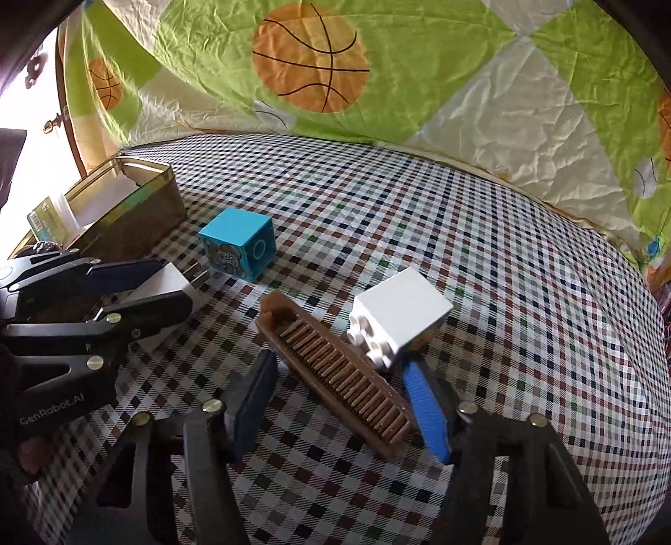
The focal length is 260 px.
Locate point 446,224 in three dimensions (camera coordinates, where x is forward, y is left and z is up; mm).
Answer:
(206, -94, 56)

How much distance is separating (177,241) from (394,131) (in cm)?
26.6

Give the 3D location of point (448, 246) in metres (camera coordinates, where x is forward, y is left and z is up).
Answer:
(0.187, -0.086, 0.033)

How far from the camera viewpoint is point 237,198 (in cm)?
22.1

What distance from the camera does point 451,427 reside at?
0.212 feet

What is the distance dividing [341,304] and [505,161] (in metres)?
0.27

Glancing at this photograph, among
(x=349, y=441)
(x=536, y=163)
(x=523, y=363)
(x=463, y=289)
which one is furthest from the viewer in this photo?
(x=536, y=163)

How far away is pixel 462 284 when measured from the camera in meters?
0.16

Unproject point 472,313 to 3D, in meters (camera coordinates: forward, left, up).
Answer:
(0.148, -0.085, -0.016)

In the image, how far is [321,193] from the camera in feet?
0.74

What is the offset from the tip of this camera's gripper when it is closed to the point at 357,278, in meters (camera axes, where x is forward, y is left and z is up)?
(0.034, -0.011, 0.043)

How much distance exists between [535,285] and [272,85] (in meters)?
0.37

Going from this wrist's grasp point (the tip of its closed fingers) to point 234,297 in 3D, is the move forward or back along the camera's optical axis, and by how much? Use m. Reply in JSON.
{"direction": "forward", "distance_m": 0.020}

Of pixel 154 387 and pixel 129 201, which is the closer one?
pixel 154 387

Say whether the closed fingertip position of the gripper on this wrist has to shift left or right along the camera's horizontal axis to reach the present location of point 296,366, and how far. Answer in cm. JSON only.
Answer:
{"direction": "left", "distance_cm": 2.0}

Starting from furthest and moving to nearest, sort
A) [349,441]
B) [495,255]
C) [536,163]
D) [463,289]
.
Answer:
[536,163] → [495,255] → [463,289] → [349,441]

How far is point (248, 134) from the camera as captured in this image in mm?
340

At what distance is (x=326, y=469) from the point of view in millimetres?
93

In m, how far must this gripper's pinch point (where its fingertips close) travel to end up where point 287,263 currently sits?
0.07

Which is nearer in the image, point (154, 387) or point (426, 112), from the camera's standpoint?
point (154, 387)

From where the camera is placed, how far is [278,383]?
0.12 metres

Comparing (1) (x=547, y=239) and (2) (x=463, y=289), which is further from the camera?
(1) (x=547, y=239)

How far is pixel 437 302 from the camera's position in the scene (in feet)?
0.38

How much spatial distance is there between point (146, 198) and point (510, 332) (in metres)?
0.28

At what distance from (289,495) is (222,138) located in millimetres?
451

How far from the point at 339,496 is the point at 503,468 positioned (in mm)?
84

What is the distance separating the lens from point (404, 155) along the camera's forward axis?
0.29 m
